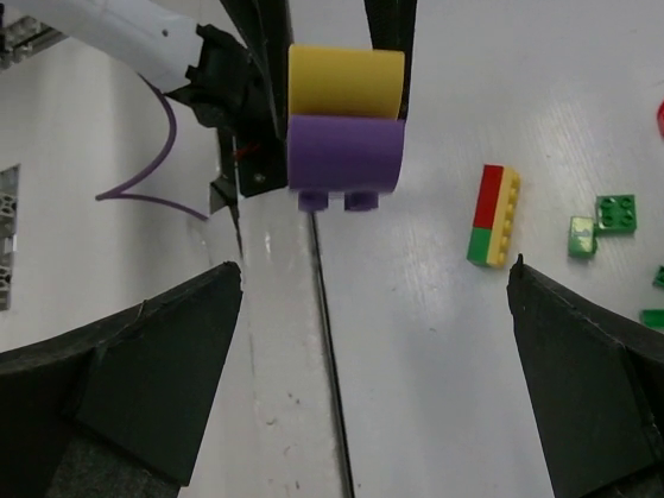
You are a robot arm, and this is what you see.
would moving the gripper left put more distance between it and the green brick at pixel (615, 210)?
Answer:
Yes
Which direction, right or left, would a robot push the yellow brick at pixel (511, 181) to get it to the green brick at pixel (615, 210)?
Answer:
right
